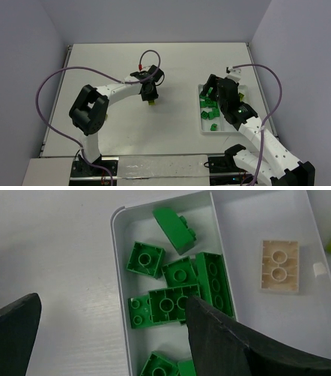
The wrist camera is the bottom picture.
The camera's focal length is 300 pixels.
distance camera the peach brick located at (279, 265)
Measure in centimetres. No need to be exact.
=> The peach brick located at (279, 265) sits about 27 centimetres away.
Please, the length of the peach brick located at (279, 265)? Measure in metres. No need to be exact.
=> Roughly 0.05 metres.
